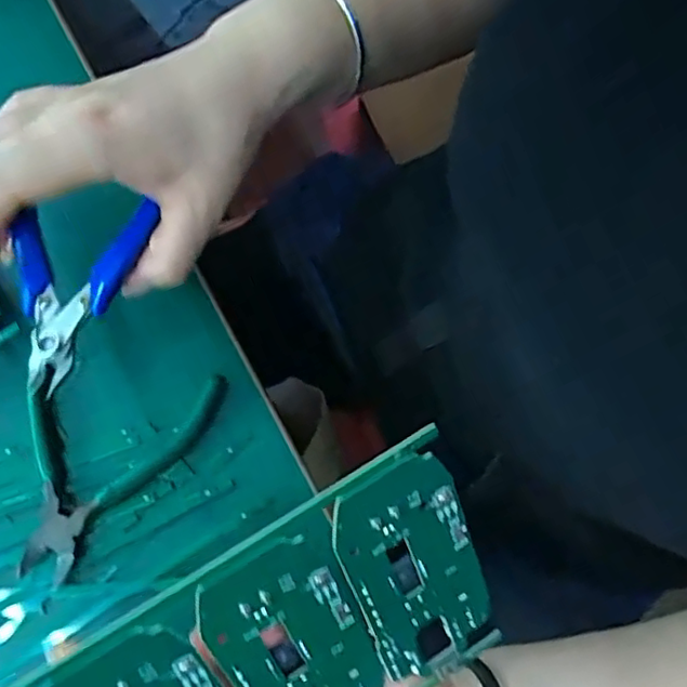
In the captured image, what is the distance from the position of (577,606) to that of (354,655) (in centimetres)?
29.8

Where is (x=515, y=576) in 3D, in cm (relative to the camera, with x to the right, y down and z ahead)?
(11.9, 16.3, 46.0)

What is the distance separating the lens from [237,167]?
295mm

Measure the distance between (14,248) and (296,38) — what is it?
0.514 ft

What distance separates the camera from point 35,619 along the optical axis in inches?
11.29

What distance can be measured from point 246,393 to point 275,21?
0.170 metres

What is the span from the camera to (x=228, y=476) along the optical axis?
1.057ft

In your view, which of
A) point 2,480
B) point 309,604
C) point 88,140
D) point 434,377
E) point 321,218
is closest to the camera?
point 309,604

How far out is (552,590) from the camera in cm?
46.1

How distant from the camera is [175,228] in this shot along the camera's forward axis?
0.290m

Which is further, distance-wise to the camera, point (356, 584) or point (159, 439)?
point (159, 439)

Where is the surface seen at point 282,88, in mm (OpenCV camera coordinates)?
(-27, -108, 304)

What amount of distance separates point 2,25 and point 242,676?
450 millimetres

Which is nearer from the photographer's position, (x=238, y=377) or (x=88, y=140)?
(x=88, y=140)

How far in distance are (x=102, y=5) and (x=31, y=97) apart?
0.349m

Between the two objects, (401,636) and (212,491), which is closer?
(401,636)

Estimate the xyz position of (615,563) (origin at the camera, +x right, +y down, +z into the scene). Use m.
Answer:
(0.185, 0.151, 0.458)

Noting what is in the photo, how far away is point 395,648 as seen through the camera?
0.229 meters

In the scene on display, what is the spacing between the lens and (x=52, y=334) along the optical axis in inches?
11.03

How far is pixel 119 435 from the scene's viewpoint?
32.2 centimetres

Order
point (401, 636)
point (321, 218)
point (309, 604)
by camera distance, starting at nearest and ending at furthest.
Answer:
point (309, 604) < point (401, 636) < point (321, 218)

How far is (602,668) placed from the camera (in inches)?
10.87

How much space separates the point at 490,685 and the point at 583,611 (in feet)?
0.793
